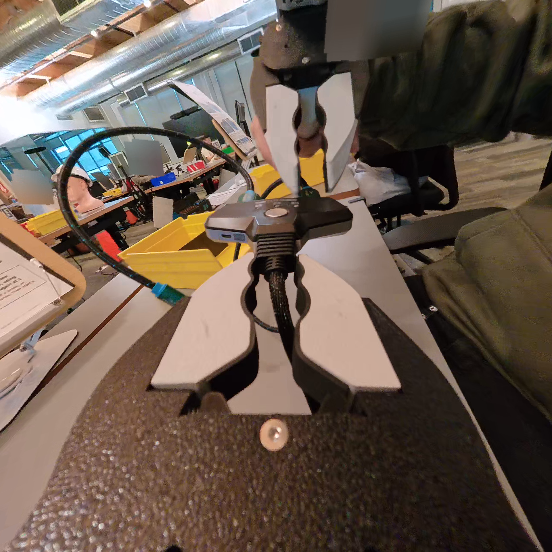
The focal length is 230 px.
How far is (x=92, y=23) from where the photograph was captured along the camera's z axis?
9.360 feet

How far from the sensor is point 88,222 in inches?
68.67

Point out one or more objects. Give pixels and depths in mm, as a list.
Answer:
- yellow bin (179, 257): 441 mm

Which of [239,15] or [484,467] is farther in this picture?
[239,15]

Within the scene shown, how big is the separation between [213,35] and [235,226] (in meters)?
6.540

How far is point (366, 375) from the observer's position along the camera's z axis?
0.065 metres

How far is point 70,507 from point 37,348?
0.643 metres

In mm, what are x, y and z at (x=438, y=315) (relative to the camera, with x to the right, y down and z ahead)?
(212, 52, 303)

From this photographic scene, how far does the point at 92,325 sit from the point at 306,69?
59.8 cm

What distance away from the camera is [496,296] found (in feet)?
0.779

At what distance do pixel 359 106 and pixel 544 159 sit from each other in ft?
10.901

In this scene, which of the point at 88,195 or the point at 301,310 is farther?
the point at 88,195

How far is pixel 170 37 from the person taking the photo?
4315 mm

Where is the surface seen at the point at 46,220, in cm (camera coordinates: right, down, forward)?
(-151.6, -36.4, 152.9)

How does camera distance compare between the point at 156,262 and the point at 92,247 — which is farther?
the point at 156,262

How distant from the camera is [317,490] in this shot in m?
0.042

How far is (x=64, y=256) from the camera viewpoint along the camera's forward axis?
432.5 cm

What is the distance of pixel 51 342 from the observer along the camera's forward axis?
0.485m
